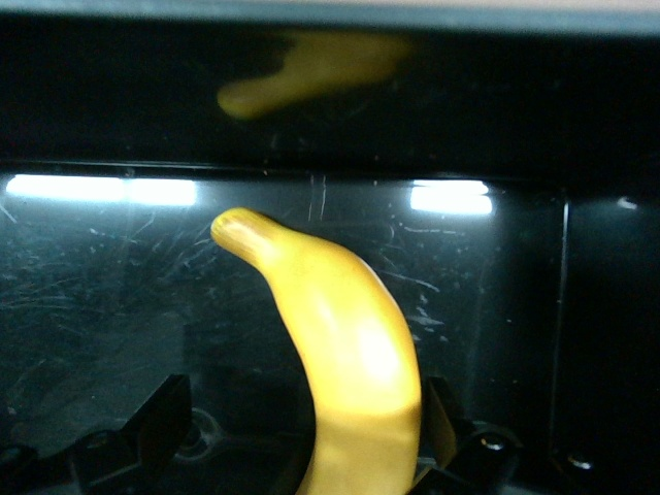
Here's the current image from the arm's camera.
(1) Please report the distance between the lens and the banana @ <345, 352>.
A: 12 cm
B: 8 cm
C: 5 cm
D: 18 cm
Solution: A
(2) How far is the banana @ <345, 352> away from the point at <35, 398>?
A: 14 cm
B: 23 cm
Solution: A
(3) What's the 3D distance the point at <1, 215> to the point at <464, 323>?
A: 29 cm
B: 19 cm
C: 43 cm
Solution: B
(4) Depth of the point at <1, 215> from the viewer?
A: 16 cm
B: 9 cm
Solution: A
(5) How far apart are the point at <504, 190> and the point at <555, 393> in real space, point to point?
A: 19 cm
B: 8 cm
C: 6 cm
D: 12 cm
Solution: B
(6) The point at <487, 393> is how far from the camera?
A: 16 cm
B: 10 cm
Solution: A
